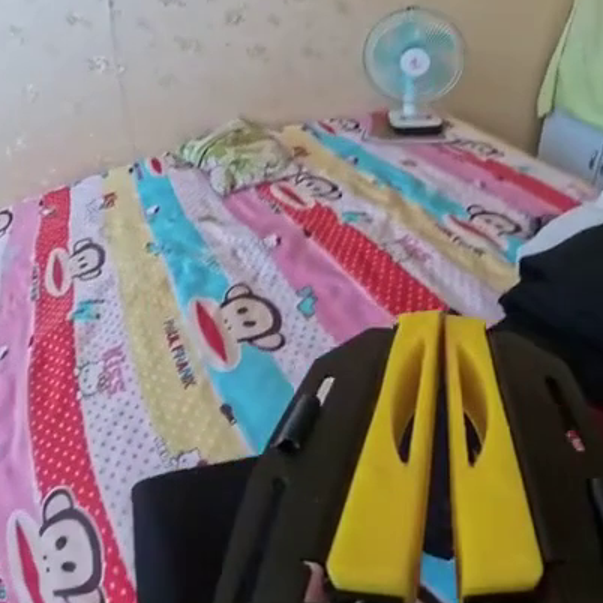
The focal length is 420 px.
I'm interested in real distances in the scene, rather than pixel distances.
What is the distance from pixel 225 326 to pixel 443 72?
4.193 feet

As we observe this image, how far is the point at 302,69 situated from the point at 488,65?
39.31 inches

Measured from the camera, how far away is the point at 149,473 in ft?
1.977

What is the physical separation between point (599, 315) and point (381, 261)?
0.521m

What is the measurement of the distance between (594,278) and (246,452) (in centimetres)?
57.2

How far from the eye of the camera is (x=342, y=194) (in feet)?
4.060

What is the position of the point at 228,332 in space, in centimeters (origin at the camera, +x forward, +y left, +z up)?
(82.6, 14.1, -5.7)

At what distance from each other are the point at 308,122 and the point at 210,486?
1.605 m

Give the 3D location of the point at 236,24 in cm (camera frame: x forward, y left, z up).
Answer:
(145.4, 31.5, 102.5)

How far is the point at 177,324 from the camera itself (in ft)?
2.815

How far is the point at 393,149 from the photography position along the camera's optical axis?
1.509m

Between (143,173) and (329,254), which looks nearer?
(329,254)

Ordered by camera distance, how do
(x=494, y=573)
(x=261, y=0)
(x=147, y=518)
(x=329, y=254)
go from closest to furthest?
(x=494, y=573) → (x=147, y=518) → (x=329, y=254) → (x=261, y=0)

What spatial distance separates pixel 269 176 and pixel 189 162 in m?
0.377

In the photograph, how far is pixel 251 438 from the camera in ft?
2.075

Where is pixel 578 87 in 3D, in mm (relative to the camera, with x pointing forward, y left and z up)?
(1829, -1426, 1239)

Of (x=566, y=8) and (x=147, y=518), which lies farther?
(x=566, y=8)

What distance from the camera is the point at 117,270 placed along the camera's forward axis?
1.037m

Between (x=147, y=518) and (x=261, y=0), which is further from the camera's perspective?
(x=261, y=0)

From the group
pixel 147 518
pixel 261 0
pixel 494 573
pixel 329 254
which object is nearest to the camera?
pixel 494 573

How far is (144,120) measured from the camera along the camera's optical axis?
5.094 feet

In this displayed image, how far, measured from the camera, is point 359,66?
1702 mm

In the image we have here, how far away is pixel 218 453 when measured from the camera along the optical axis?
0.619 m
